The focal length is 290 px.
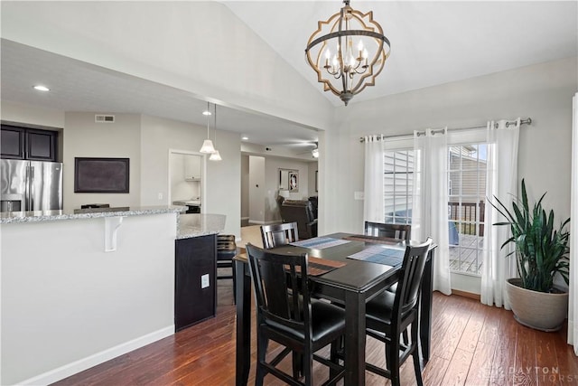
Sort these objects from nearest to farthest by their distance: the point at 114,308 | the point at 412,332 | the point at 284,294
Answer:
the point at 284,294
the point at 412,332
the point at 114,308

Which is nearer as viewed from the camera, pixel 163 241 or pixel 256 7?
pixel 163 241

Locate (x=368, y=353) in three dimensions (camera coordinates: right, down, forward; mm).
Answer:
(645, 1297, 2305)

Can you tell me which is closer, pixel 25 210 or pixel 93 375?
pixel 93 375

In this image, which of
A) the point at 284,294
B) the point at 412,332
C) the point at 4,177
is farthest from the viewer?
the point at 4,177

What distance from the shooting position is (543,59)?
299 centimetres

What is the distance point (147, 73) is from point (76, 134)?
3491mm

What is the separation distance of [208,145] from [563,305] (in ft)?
14.3

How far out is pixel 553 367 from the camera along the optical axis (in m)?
2.12

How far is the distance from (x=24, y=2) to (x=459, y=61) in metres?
3.93

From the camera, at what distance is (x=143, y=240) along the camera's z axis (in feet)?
8.05

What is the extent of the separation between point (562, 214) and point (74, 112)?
6945 millimetres

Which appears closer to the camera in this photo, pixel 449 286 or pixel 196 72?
pixel 196 72

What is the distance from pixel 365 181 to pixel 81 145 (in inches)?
190

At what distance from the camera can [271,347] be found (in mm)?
2420

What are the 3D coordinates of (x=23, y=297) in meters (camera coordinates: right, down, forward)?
(-1.75, 0.69, 1.88)

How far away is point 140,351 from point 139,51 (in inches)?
97.5

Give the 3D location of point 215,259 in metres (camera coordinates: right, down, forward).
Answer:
(-0.76, 0.69, 2.95)

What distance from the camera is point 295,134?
6.71 m

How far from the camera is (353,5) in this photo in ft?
9.16

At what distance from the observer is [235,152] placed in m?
6.64

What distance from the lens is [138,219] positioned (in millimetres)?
2418

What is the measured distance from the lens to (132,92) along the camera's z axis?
12.9ft
